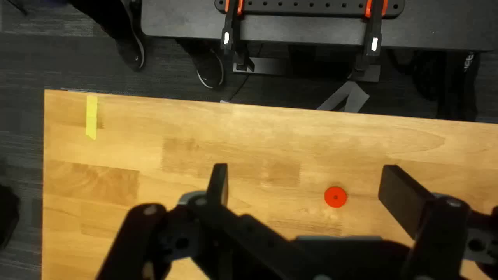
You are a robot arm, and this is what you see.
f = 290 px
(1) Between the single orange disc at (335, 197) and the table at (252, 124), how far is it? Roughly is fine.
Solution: Looks like 20 centimeters.
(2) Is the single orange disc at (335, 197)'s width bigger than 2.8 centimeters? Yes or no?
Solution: Yes.
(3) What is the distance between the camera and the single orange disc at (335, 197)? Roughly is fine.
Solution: The single orange disc at (335, 197) sits about 50 centimeters away.
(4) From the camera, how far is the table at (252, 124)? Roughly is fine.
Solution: Roughly 52 centimeters.
